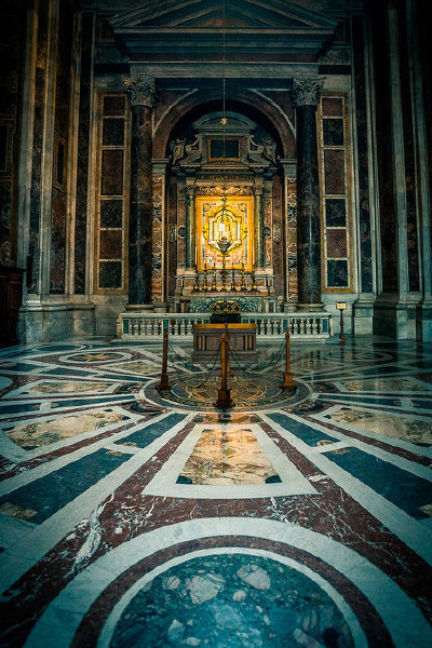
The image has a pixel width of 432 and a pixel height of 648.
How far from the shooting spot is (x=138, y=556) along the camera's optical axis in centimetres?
151

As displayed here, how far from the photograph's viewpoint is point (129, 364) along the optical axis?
21.0ft

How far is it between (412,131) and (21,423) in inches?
483

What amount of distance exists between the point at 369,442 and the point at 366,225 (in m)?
11.4

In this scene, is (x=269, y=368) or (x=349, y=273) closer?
(x=269, y=368)

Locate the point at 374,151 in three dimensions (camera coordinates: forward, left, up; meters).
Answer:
(12.27, -5.72, 6.21)

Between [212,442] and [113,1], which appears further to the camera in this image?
[113,1]

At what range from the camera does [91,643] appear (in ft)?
3.62

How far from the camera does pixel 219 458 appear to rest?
8.25ft

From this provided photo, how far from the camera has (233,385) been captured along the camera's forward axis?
4.71m

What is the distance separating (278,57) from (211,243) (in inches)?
269

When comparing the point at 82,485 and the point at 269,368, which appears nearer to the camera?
the point at 82,485

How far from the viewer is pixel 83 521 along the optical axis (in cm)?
179

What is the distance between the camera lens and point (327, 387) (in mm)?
4579

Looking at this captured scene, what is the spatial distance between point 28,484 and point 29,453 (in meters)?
0.53

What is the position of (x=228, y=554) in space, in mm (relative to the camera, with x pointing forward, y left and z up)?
(1514, -56, -1028)

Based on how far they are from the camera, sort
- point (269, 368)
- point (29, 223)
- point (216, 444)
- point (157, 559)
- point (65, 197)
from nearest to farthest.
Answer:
point (157, 559)
point (216, 444)
point (269, 368)
point (29, 223)
point (65, 197)

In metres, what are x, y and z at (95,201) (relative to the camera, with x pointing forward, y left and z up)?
(12.79, 4.43, 4.51)

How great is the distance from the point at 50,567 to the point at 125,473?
842mm

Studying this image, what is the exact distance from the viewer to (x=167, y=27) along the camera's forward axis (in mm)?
11416

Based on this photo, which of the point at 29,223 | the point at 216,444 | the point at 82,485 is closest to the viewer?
the point at 82,485

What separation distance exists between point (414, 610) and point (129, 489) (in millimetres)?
1527

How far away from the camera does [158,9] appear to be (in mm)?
11383
